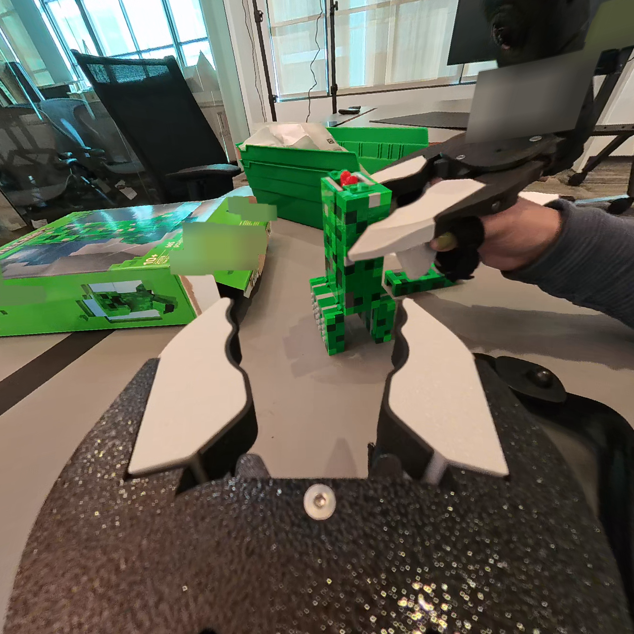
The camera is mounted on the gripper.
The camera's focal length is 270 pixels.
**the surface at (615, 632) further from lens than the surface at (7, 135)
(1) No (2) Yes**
1

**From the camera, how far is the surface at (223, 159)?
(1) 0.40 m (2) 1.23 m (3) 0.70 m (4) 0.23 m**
2

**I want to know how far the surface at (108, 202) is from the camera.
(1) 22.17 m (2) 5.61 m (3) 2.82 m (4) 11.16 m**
3

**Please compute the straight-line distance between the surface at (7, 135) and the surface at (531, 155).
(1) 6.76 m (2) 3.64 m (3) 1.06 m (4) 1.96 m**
2

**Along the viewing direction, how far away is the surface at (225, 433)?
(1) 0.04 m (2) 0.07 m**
2

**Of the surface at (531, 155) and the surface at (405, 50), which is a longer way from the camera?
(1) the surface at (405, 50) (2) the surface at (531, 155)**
1

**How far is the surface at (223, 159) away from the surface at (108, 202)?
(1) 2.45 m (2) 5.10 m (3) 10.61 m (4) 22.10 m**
1

